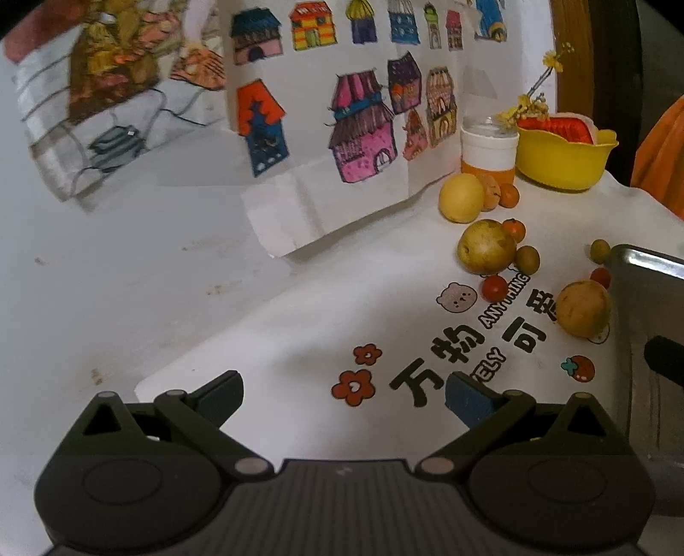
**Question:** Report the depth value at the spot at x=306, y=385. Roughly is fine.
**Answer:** 23cm

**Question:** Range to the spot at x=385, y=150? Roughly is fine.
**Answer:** 30cm

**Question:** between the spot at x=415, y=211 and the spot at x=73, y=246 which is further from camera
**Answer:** The spot at x=415, y=211

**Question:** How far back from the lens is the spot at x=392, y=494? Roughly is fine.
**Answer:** 5cm

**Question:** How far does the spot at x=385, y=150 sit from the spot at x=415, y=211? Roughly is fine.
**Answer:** 10cm

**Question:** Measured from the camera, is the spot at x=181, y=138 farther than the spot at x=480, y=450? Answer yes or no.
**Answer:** Yes

